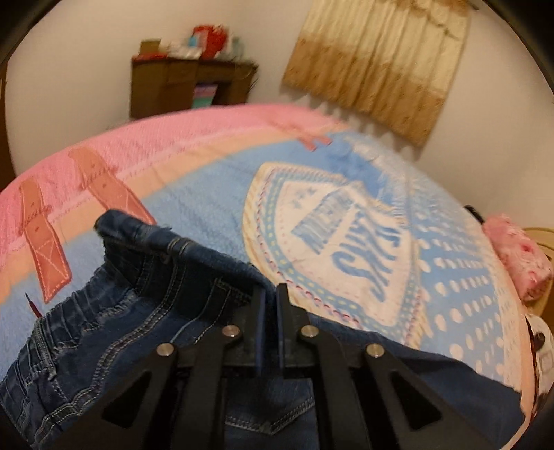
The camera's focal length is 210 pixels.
[request] State how much farther from the camera the spot at column 323, row 132 is than the bed @ column 208, row 194. In metres, please.
[reply] 0.411 m.
[request] The spot at column 325, row 229 nearer to the lens than the pants @ column 145, row 312?
[reply] No.
[request] Find the distance between the spot at column 257, row 348 and the camera. In metres, please.
[reply] 0.068 m.
[request] For my depth test, please say which of the spot at column 407, row 111 and the spot at column 350, row 207 is the farther object.
[reply] The spot at column 407, row 111.
[request] How do the spot at column 215, row 340 and the spot at column 119, row 319 compare, which is closer to the camera?
[reply] The spot at column 215, row 340.
[request] What's the distance between the bed @ column 208, row 194 and the pants @ column 145, row 312? In metres, please.
[reply] 0.167 m.
[request] The spot at column 407, row 111 from the spot at column 119, row 319, distance? In metres, please.
[reply] 2.117 m.
[request] how far between the spot at column 350, row 207 and the spot at column 323, row 132
In metres, please.
[reply] 0.458 m.
